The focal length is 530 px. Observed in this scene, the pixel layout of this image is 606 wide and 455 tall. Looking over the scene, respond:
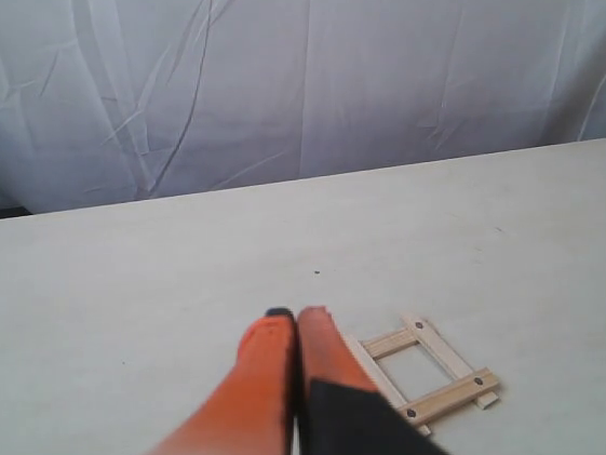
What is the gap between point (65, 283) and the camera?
558 mm

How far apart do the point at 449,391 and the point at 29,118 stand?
2.070 ft

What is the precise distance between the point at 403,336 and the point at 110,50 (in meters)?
0.52

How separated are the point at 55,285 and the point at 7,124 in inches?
11.87

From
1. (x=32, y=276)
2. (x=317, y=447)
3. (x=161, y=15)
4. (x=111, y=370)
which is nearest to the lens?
(x=317, y=447)

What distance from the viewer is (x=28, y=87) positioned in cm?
69.5

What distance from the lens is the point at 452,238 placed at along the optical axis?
678 millimetres

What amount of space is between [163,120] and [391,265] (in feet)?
1.31

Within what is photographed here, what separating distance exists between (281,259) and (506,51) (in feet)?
1.83

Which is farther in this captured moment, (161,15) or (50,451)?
(161,15)

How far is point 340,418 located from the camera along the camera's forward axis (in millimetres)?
76

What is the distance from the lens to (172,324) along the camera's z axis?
52.3cm

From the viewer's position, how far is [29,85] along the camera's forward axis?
69.5 cm

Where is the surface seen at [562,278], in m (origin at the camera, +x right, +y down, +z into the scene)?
(0.299, 0.058, 0.629)

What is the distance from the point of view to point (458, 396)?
46.7 centimetres

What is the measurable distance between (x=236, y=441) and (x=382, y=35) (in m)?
0.81

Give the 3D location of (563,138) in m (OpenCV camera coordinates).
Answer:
(0.514, -0.176, 1.064)

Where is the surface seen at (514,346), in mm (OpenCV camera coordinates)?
(207, 116, 535)

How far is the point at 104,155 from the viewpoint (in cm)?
78.6

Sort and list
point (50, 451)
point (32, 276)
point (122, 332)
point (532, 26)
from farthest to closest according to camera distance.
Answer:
point (532, 26) > point (32, 276) > point (122, 332) > point (50, 451)

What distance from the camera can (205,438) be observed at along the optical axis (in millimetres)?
70

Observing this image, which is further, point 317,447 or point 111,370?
point 111,370
